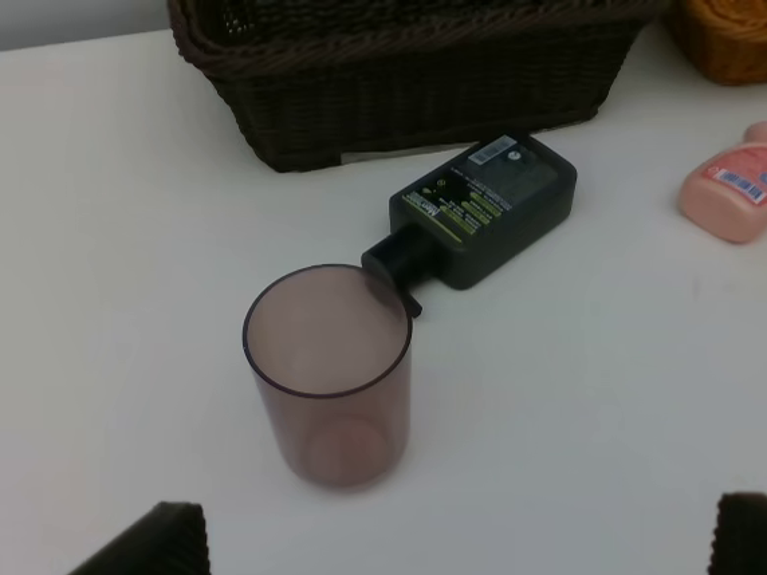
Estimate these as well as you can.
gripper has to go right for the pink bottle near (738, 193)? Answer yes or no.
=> yes
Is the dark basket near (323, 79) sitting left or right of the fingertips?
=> Left, as far as I can tell.
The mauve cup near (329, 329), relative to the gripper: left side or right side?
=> Hmm, left.
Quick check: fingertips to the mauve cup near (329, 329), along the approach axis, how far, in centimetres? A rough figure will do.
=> Still 24 centimetres.
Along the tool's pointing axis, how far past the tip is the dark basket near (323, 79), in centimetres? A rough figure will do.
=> Approximately 38 centimetres.
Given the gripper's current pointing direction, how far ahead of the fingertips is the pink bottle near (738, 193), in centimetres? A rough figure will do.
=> It's 37 centimetres.
